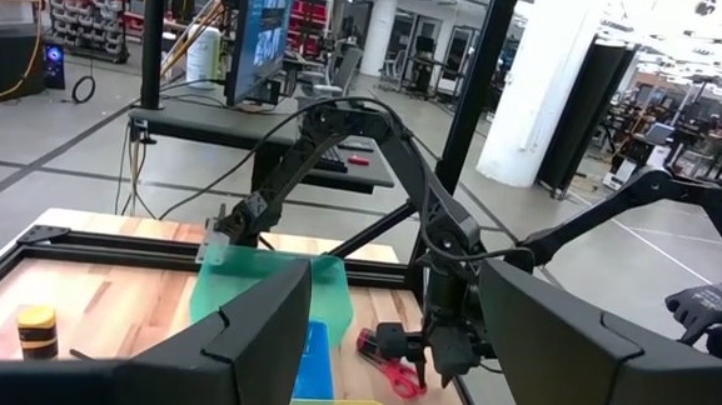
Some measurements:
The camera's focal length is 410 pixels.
**How far is pixel (215,326) from me, looking through this camera? (in feet)**
0.2

**From where this photo was taken, how far away is pixel (182,101)? (in feet)**
4.2

**Tell me which of pixel (273,69) and pixel (685,226) sits nearer to the lens.**
pixel (273,69)

**what is distance of pixel (677,249) to the camera
(in feet)**
12.9

**Camera-to-pixel (466,258) range? (in feet)**
1.8

**Would you say pixel (270,336) sits under 0.5 ft away from the camera? Return a boolean.**
True

